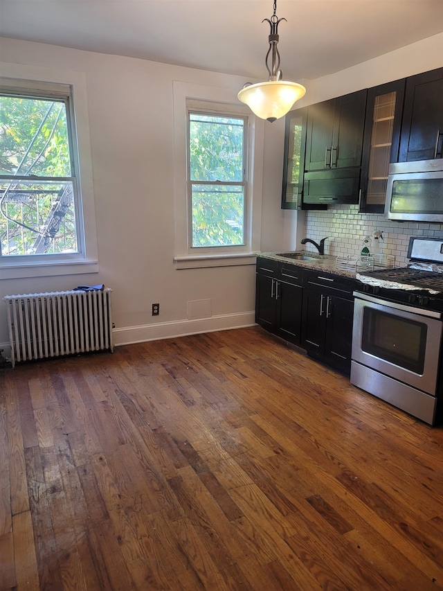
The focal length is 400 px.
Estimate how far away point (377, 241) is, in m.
3.656
